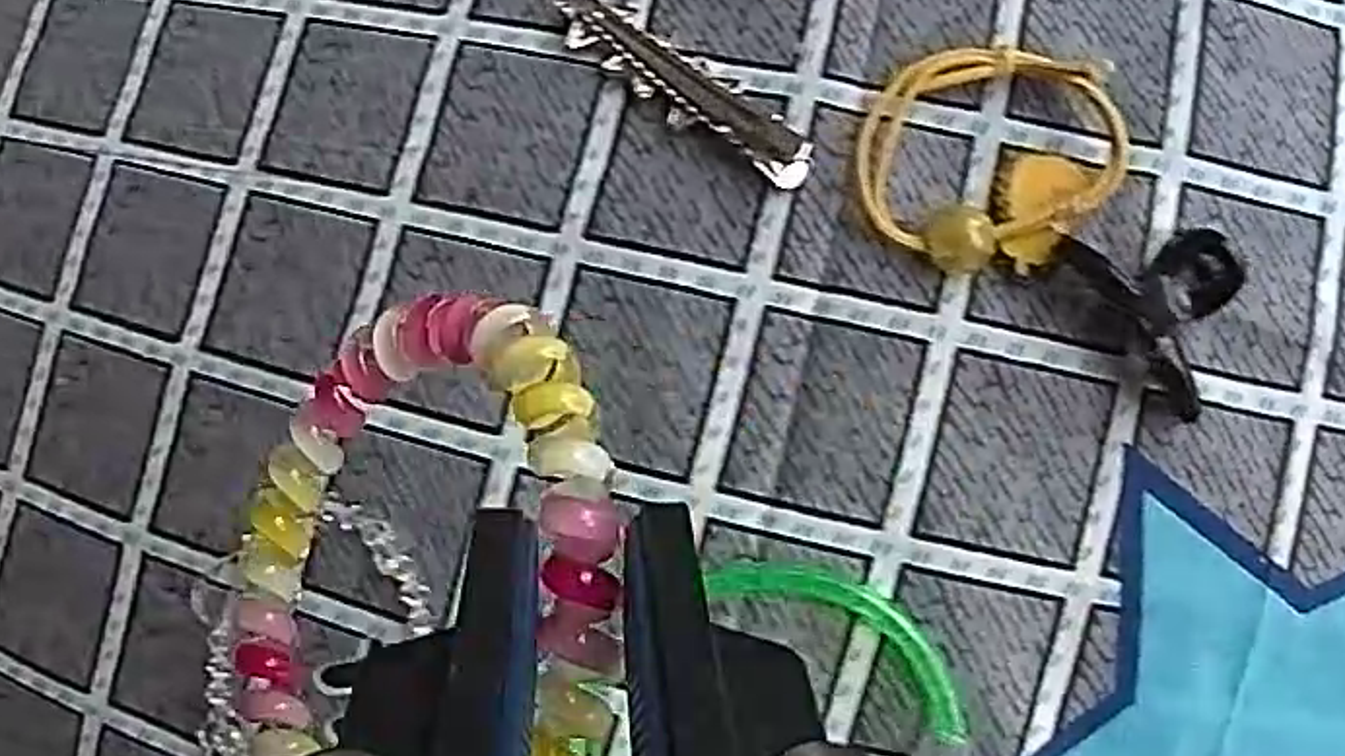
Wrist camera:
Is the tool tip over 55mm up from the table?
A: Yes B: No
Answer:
A
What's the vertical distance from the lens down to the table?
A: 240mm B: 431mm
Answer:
A
